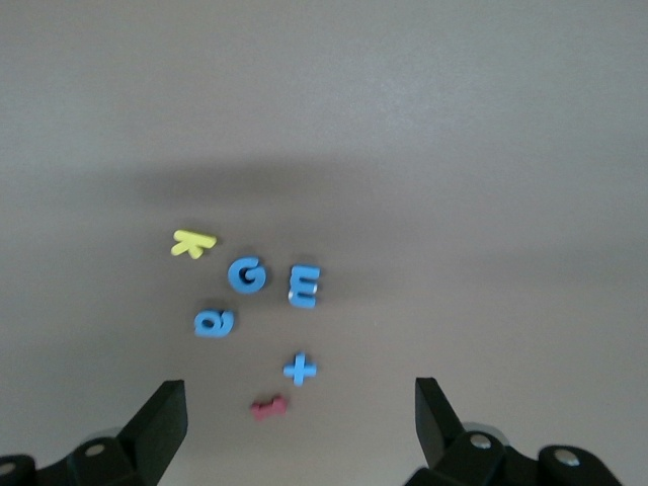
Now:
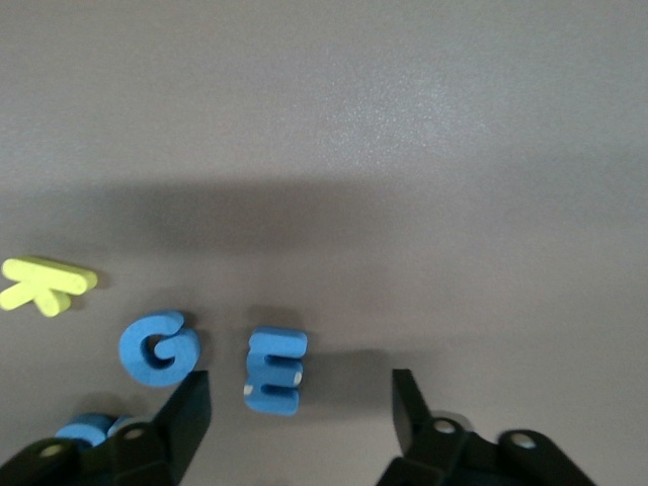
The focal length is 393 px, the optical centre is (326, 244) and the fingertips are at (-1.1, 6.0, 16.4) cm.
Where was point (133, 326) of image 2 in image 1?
[234, 263]
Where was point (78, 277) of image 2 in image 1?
[209, 239]
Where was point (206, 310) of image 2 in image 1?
[269, 255]
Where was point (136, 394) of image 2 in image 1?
[233, 298]
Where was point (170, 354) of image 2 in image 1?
[253, 277]
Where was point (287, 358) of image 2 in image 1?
[310, 279]
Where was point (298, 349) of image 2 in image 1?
[315, 275]
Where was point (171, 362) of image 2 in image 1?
[253, 281]
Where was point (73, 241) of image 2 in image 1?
[205, 221]
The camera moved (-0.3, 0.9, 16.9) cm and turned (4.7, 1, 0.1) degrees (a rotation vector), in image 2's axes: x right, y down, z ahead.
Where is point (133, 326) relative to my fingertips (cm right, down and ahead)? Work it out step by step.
In image 1: (234, 263)
Lens distortion: small
Without the rotation = (234, 263) rotated by (-4.7, -1, -0.1) degrees = (226, 296)
Parallax in x = 226 − 133 = 93 px
Pixels from centre = 226 − 326 = -100 px
Depth = (focal length × move right − pixels from centre × move ahead) ÷ parallax = (393 × (-0.3) − (-100) × 16.9) ÷ 93 = (-117.9 − (-1690)) ÷ 93 = 1572.1 ÷ 93 = 16.9 cm
Right of the camera = (x − centre x) × depth ÷ focal length = (133 − 326) × 16.9 ÷ 393 = -8.3 cm
Down from the camera = (y − centre y) × depth ÷ focal length = (326 − 244) × 16.9 ÷ 393 = 3.5 cm
From the fingertips = (right, down, depth) − fingertips = (-8.3, 3.5, 16.9) − (-1.1, 6.0, 16.4) = (-7.2, -2.5, 0.5) cm
Between the fingers? no
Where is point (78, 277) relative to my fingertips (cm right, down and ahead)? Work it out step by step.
In image 1: (209, 239)
Lens distortion: small
Without the rotation = (209, 239) rotated by (-4.7, -1, -0.1) degrees = (201, 272)
Parallax in x = 201 − 78 = 123 px
Pixels from centre = 201 − 326 = -125 px
Depth = (focal length × move right − pixels from centre × move ahead) ÷ parallax = (393 × (-0.3) − (-125) × 16.9) ÷ 123 = (-117.9 − (-2112.5)) ÷ 123 = 1994.6 ÷ 123 = 16.2 cm
Right of the camera = (x − centre x) × depth ÷ focal length = (78 − 326) × 16.2 ÷ 393 = -10.2 cm
Down from the camera = (y − centre y) × depth ÷ focal length = (277 − 244) × 16.2 ÷ 393 = 1.4 cm
From the fingertips = (right, down, depth) − fingertips = (-10.2, 1.4, 16.2) − (-1.1, 6.0, 16.4) = (-9.1, -4.6, -0.2) cm
Between the fingers? no
